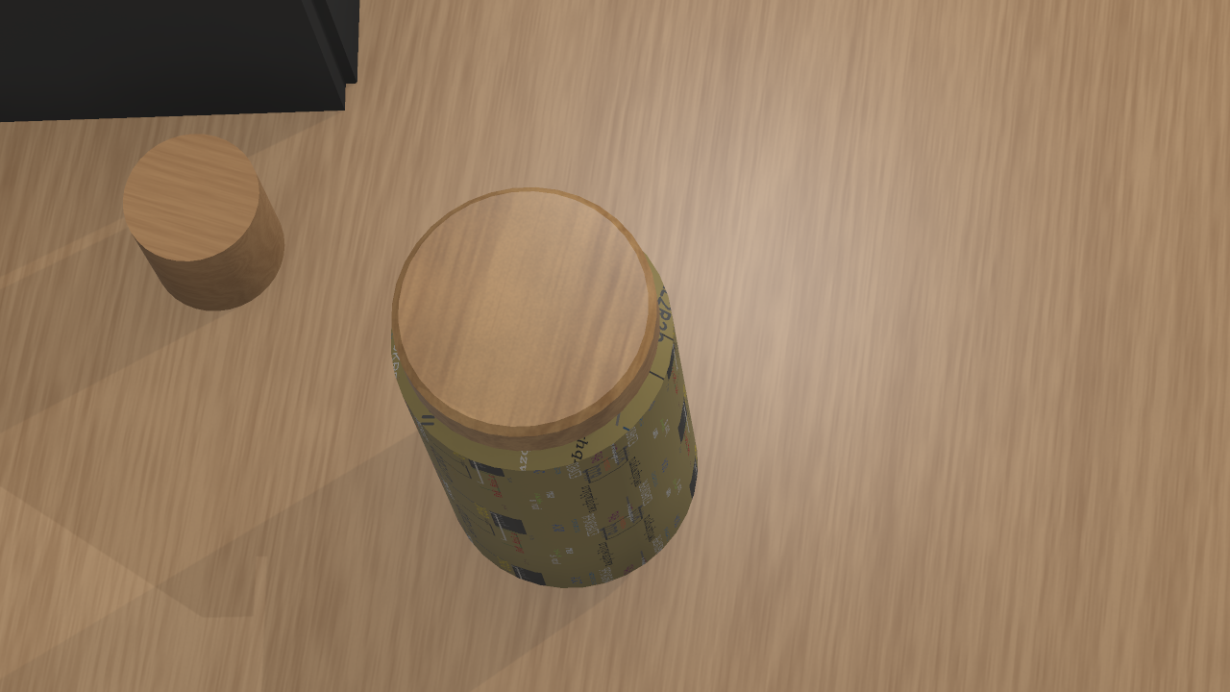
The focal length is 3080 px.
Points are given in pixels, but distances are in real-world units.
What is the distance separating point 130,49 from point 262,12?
48mm

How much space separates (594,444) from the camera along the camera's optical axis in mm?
770

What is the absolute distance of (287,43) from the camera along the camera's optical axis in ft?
2.93

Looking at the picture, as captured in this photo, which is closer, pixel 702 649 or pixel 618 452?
pixel 618 452

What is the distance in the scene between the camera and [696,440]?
2.921 ft

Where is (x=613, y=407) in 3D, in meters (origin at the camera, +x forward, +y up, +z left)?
(0.760, -0.015, 0.000)

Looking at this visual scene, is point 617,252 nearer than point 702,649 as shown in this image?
Yes

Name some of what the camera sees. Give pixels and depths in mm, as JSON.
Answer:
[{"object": "cylinder", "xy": [204, 222], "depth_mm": 883}]

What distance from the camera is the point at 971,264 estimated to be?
90.2 cm

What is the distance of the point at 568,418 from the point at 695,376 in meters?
0.15

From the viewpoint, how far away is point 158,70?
35.81 inches

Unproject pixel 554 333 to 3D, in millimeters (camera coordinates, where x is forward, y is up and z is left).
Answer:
(761, 3, 15)

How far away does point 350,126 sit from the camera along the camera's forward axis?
934 millimetres

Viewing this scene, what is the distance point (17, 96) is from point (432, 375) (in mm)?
230

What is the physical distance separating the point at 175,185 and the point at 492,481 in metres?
0.16

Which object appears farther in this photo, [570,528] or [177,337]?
[177,337]

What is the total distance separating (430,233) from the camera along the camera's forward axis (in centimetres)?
77.3

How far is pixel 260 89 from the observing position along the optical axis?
3.025ft
